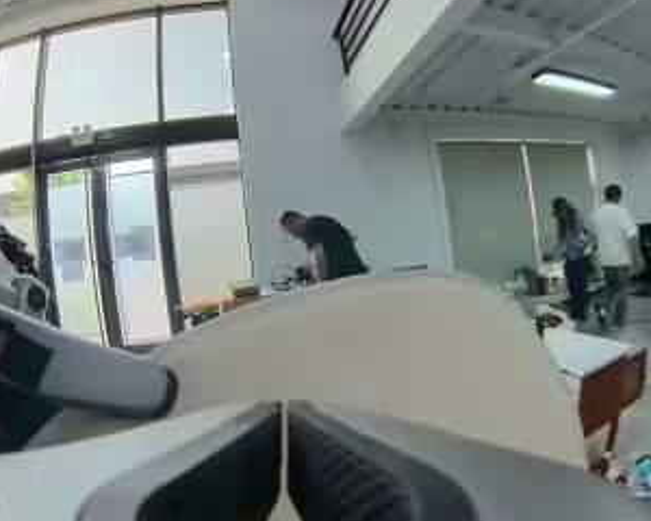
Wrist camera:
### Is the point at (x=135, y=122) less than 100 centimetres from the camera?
No.

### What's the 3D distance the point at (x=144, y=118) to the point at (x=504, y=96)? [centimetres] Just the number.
394

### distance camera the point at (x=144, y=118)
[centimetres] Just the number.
330

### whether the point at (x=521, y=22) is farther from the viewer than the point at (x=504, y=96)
No.

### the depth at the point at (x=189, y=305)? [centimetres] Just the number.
338

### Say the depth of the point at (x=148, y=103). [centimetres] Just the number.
331

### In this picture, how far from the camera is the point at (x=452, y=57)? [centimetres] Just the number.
260

